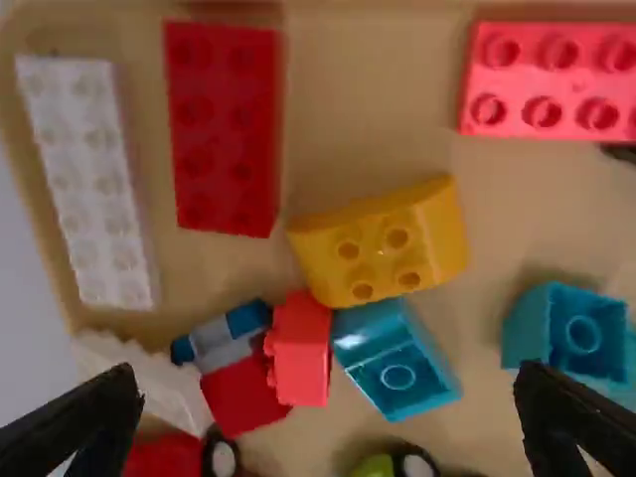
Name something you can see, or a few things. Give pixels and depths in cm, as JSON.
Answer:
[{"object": "curved yellow block", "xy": [388, 243], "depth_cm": 13.3}, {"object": "turquoise block", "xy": [383, 322], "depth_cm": 14.6}, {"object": "small red block", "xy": [300, 359], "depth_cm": 14.4}, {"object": "tray", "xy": [368, 80], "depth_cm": 12.9}]

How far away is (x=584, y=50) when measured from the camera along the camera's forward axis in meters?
0.111

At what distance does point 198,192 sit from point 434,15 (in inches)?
3.68

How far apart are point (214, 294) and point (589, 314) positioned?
0.500 feet

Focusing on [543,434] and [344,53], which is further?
[344,53]

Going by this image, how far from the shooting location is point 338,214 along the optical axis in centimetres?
14.3

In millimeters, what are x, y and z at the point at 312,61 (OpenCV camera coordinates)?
(-5, -60, 128)

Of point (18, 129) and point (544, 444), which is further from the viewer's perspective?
point (18, 129)

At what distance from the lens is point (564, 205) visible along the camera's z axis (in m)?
0.141

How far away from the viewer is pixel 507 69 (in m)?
0.115

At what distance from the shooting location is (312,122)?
13.7 centimetres

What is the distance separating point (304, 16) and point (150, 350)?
0.528 feet

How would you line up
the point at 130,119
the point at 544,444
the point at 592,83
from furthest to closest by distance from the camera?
the point at 130,119
the point at 592,83
the point at 544,444

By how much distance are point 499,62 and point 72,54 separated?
14.1cm

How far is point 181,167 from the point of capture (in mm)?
127

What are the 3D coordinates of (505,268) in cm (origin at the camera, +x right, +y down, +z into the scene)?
(7.1, 1.1, 15.4)

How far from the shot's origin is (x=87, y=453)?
0.081 metres

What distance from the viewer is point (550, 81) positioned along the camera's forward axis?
0.115 m
